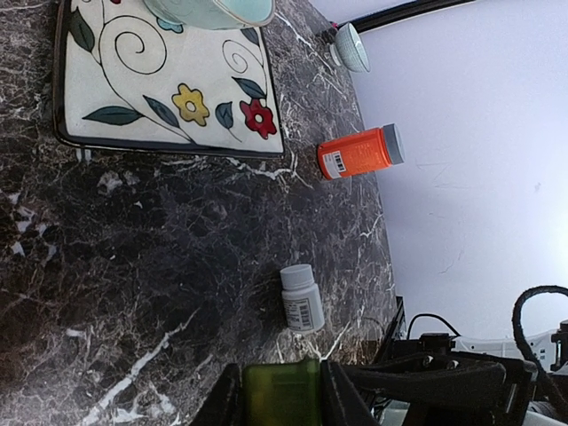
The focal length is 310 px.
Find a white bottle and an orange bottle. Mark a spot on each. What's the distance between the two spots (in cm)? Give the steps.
White bottle: pixel (300, 297), depth ~ 25.4 cm
Orange bottle: pixel (359, 153), depth ~ 36.1 cm
Gap across the image ~ 16.8 cm
Depth gap = 36.1 - 25.4 = 10.7 cm
Straight-line distance = sqrt(gap across the image**2 + depth gap**2) = sqrt(16.8**2 + 10.7**2) = 19.9 cm
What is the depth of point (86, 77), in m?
0.128
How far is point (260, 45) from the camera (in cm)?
27.9
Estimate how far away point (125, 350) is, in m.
0.140
